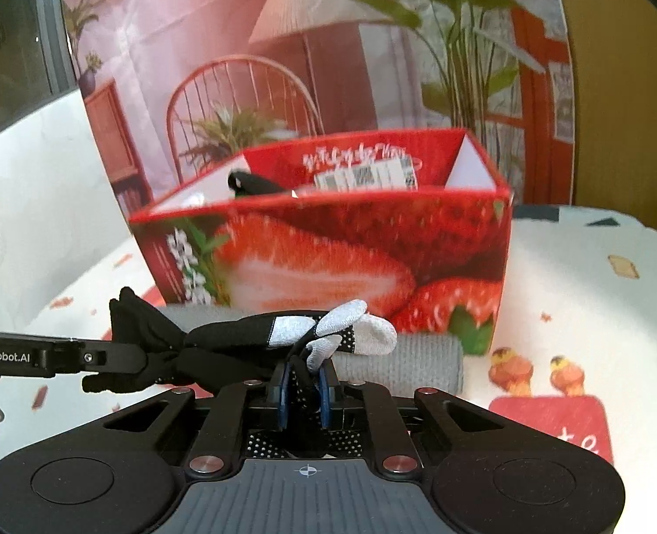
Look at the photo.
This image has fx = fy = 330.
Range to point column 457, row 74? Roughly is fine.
around 50 cm
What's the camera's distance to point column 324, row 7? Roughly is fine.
around 50 cm
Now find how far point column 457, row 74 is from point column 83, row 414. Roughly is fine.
around 74 cm
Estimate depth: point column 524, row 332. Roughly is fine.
around 25 cm
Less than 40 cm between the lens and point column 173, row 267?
yes
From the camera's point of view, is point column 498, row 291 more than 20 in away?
no
